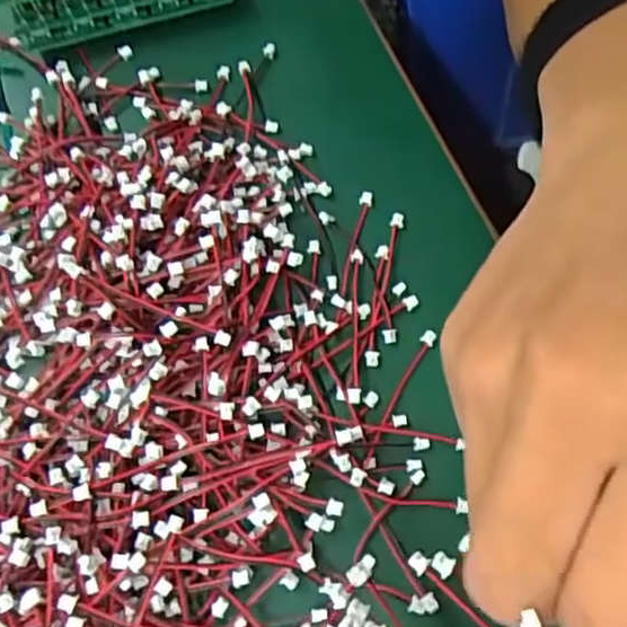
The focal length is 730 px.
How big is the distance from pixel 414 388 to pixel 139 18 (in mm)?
193

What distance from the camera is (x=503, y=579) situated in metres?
0.137

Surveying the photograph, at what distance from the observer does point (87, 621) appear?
21.7cm

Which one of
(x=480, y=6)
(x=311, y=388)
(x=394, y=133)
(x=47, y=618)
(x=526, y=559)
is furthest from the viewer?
(x=480, y=6)

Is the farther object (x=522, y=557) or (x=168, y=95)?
(x=168, y=95)

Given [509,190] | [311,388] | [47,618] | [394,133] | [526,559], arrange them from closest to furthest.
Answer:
[526,559], [47,618], [311,388], [394,133], [509,190]

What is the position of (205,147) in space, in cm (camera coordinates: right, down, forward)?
(-4.0, -6.3, 27.9)

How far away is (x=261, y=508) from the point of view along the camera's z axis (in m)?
0.228

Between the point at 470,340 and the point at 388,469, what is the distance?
9.5cm

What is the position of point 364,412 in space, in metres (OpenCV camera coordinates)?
(0.017, 0.033, 0.245)

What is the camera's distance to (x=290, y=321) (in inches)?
10.12

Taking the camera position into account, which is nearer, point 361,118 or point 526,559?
point 526,559

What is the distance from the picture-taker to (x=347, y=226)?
0.270 meters

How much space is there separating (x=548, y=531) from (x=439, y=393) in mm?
117

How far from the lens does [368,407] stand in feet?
0.804

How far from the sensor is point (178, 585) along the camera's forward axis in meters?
0.227

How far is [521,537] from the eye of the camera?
0.437 feet

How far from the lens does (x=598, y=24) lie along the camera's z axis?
0.643 ft

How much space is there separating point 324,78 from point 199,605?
7.89 inches

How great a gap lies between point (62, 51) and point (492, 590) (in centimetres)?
27.3

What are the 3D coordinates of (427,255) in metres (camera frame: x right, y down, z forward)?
(0.042, -0.021, 0.263)

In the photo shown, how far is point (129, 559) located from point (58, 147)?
0.155 m

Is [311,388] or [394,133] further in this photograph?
[394,133]
